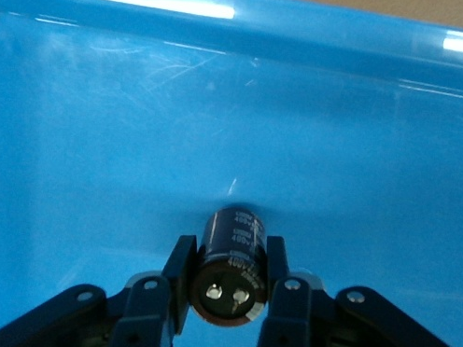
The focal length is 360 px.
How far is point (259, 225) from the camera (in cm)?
16.9
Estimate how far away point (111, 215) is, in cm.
19.0
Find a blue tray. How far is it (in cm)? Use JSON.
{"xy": [126, 103], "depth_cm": 17.6}
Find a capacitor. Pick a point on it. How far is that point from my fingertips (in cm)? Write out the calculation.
Where the fingertips would meet: at (230, 271), depth ≈ 16.4 cm
Capacitor: at (228, 288), depth ≈ 13.4 cm
Forward = object depth − fingertip depth = 13.4 − 16.4 = -3.0 cm
Right of the fingertips ≈ 0.1 cm
Down from the fingertips ≈ -0.5 cm
Distance = √(forward² + right² + down²) = √((-3.0)² + 0.1² + (-0.5)²) = 3.0 cm
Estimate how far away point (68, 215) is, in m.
0.19
